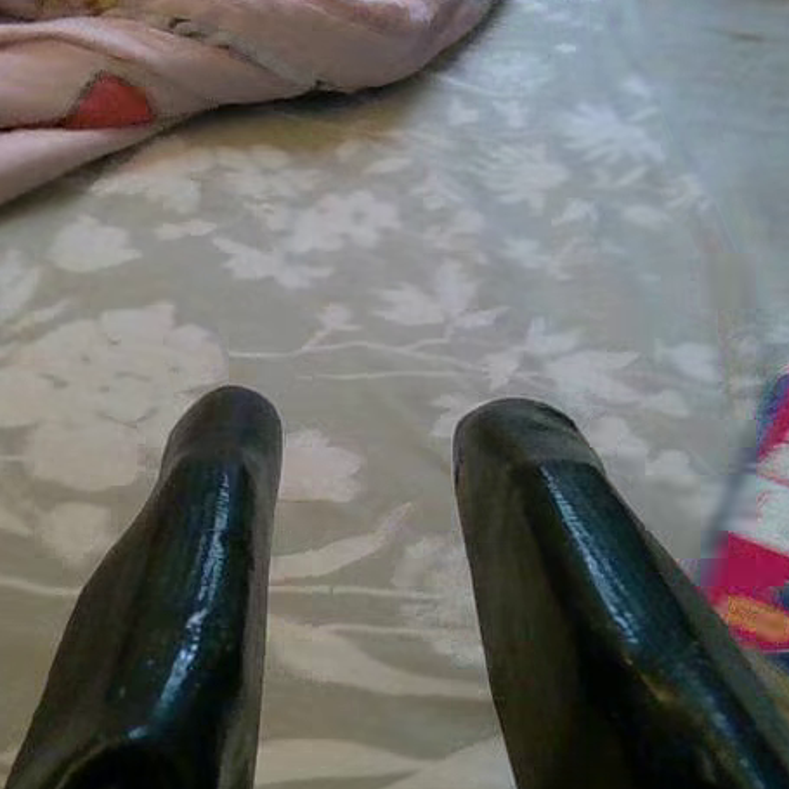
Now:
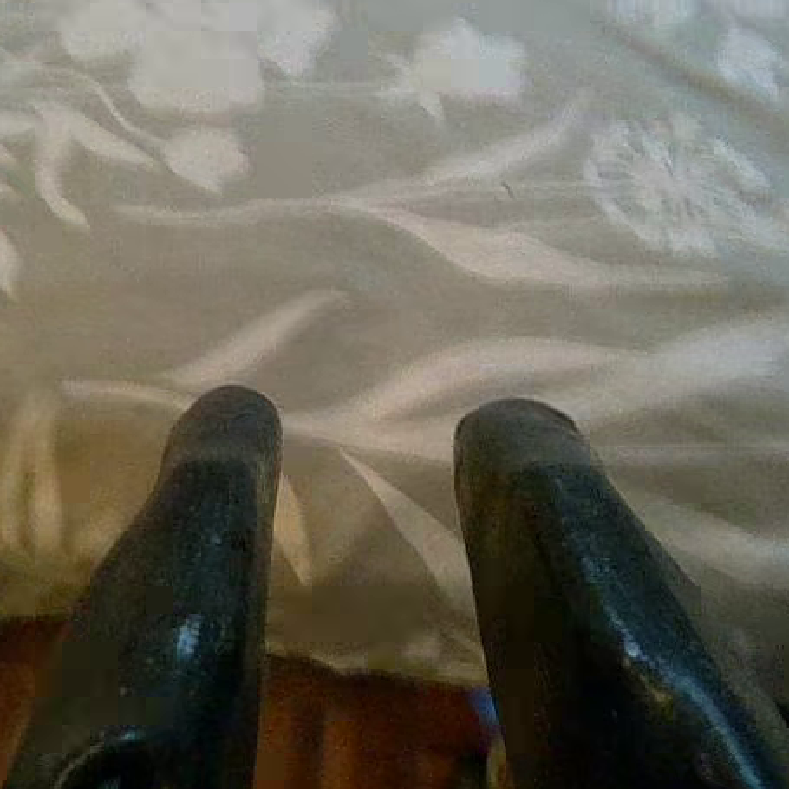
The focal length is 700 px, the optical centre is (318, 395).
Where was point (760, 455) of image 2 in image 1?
out of view
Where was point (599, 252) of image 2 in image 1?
[401, 659]
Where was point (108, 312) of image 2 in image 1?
out of view
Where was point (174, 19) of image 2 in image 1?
[76, 401]
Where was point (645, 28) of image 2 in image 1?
hidden
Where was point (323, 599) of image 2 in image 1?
out of view
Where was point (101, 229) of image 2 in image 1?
out of view
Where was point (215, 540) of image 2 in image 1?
on the gripper
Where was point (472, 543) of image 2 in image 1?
on the gripper
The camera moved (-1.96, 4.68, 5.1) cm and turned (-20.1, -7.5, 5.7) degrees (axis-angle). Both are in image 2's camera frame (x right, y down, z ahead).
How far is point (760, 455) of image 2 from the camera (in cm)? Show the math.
Same point in image 1: out of view, so can't triangulate
Depth ≈ 21.0 cm
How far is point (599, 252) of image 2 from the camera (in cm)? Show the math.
Same point in image 1: (401, 659)
Lens distortion: small
With the camera's turn undone = (401, 659) rotated by (20.1, 7.5, -5.7) degrees = (501, 392)
Shift in y = 392 − 252 = 140 px
Pixels from centre = 392 − 395 = -3 px
Depth = (focal length × move down − pixels from centre × move ahead) / shift = (700 × 4.68 − (-3) × 5.1) / 140 = (3276 − (-15.3)) / 140 = 3291.3 / 140 = 23.5 cm
